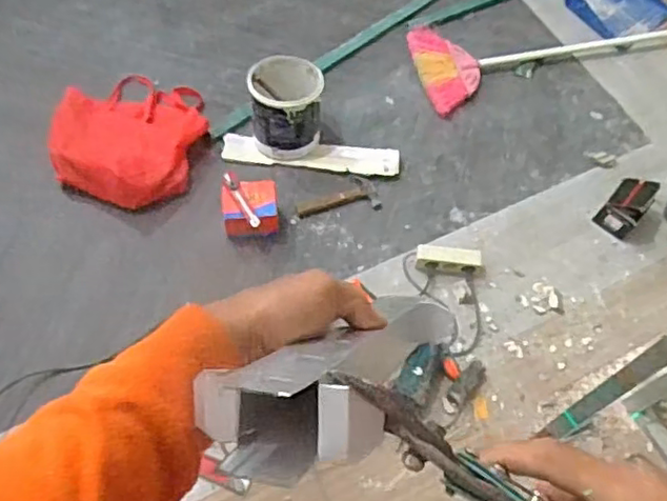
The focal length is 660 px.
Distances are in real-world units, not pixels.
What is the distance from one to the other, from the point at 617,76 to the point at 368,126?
0.72 m

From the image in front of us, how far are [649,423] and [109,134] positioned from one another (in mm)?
1430

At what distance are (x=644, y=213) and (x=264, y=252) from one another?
0.96 m

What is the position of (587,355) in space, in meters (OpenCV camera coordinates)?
(0.578, 0.238, 1.493)

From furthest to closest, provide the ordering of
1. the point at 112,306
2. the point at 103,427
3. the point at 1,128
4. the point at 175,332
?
the point at 1,128
the point at 112,306
the point at 175,332
the point at 103,427

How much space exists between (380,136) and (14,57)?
1.08 m

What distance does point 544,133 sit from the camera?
180.4 cm

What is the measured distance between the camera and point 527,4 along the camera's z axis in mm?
1978

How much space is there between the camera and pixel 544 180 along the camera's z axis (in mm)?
1737

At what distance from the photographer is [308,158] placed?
169.5 centimetres

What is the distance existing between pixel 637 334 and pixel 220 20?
1.40m

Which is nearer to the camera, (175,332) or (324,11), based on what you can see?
(175,332)

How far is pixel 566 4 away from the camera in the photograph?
2.01 metres

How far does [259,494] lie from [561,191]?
106.3 centimetres

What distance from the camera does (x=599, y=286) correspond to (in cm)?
158.5

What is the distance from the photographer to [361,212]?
165.8 cm

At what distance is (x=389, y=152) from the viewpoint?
1726 mm

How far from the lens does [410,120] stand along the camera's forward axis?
1.80 metres

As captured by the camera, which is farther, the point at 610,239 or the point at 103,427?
the point at 610,239

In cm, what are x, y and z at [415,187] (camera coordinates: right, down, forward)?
(21.3, -16.4, 171.6)

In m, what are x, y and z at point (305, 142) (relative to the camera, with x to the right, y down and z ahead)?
(-0.071, -0.274, 1.667)

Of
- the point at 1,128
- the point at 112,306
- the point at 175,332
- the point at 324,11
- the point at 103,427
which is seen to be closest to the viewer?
the point at 103,427

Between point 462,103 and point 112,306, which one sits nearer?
point 112,306
